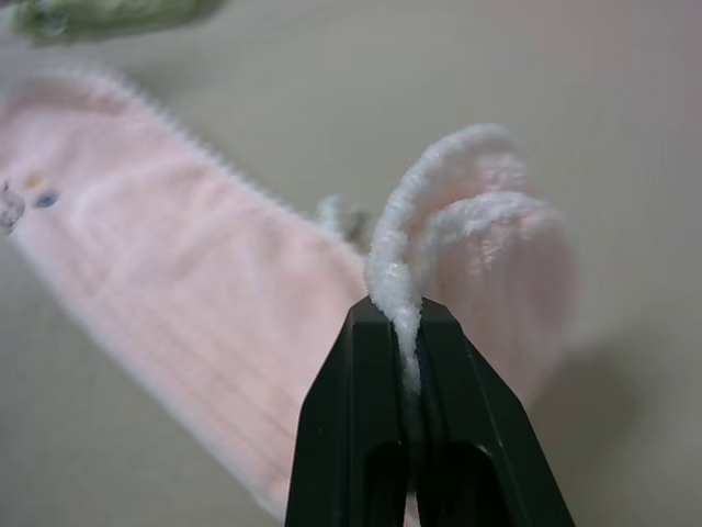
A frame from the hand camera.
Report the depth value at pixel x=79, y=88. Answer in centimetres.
About 36.4 cm
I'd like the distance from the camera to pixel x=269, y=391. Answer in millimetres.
About 219 mm
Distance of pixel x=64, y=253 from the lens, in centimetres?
About 28.5 cm
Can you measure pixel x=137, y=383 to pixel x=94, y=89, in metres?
About 0.268 m
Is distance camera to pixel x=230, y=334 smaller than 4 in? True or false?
False
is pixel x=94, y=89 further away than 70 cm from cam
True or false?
False
